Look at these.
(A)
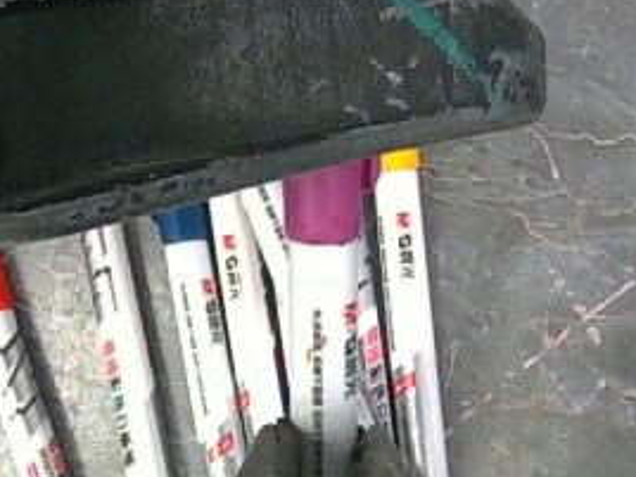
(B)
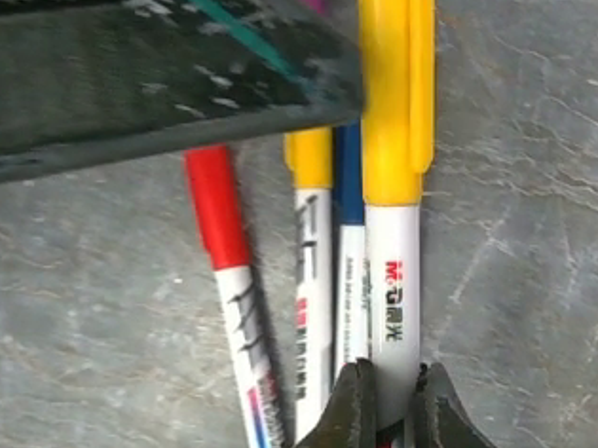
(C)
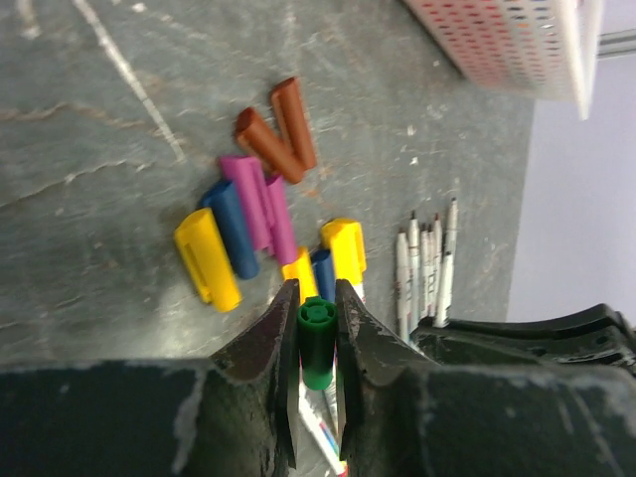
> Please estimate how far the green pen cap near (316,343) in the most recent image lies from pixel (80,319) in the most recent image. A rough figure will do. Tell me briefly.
Roughly 74 millimetres.
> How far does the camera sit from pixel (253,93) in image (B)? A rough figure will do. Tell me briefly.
113 millimetres from the camera.
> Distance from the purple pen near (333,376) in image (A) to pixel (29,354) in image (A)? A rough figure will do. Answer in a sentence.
It's about 113 millimetres.
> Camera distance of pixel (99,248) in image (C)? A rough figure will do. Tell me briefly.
122 millimetres or so.
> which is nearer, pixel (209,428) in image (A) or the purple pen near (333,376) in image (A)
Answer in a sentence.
The nearer one is the purple pen near (333,376) in image (A).
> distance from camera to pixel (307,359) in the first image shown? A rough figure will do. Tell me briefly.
About 136 millimetres from the camera.
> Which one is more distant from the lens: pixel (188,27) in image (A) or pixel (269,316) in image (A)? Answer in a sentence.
The more distant is pixel (269,316) in image (A).
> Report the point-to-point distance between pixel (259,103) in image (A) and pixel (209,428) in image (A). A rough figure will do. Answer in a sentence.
It comes to 116 millimetres.
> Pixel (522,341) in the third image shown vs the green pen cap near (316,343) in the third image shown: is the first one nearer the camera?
No.
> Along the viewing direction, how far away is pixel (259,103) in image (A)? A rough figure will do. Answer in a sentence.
The depth is 110 millimetres.
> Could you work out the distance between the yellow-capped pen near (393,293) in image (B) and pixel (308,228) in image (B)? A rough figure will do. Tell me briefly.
Just about 84 millimetres.
